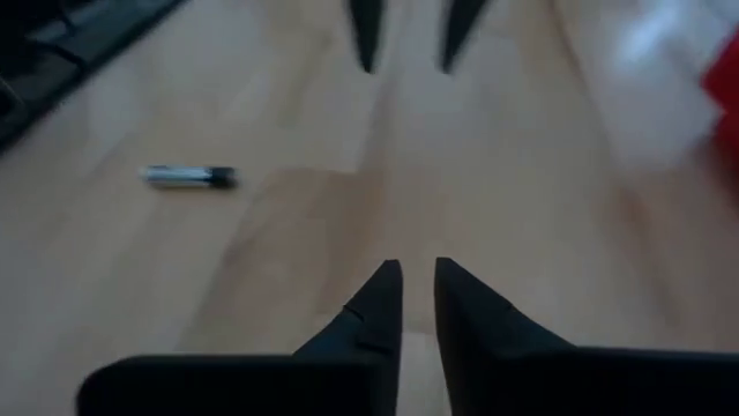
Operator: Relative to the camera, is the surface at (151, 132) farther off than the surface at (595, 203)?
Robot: Yes
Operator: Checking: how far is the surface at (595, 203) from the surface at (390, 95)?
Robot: 5.5 inches
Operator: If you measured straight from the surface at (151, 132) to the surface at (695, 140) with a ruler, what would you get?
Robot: 12.9 inches
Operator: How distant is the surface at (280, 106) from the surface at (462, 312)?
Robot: 8.0 inches
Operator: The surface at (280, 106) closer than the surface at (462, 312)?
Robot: No
